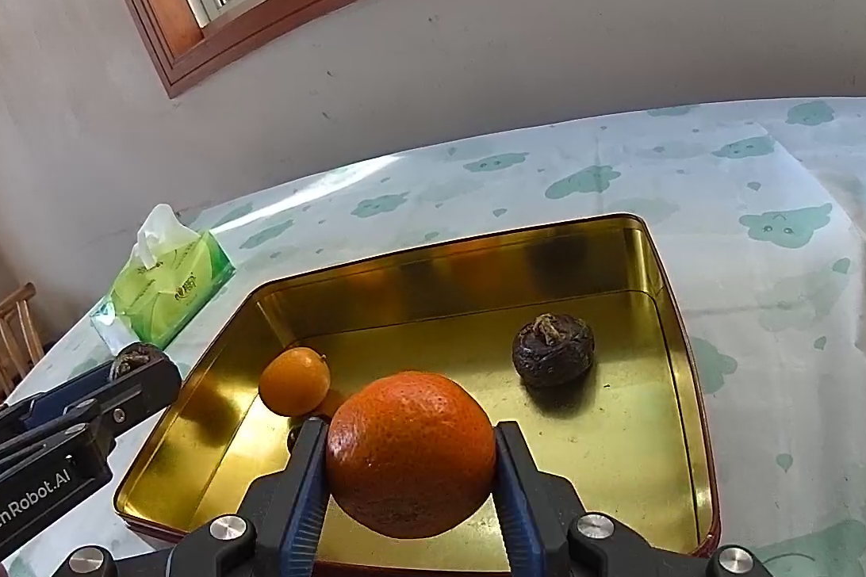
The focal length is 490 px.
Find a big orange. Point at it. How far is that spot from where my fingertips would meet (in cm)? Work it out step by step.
Where the fingertips would meet: pixel (414, 445), depth ≈ 12.9 cm
Big orange: pixel (411, 453), depth ≈ 9.8 cm
Ahead = object depth − fingertip depth = 9.8 − 12.9 = -3.1 cm
Right of the fingertips ≈ -0.1 cm
Down from the fingertips ≈ -0.7 cm
Distance = √(ahead² + right² + down²) = √((-3.1)² + (-0.1)² + (-0.7)²) = 3.2 cm
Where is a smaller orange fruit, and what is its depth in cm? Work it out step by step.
Pixel: (294, 380)
Opposite edges: (280, 415), (311, 349)
Size in the image = √((311 − 280)² + (415 − 349)²) = 73 px
True size ≈ 3.9 cm
Depth = focal length × true size ÷ size in the image = 490 × 3.9 ÷ 73 = 26.2 cm
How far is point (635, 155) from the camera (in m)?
0.377
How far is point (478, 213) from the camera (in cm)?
38.9
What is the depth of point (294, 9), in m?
0.624
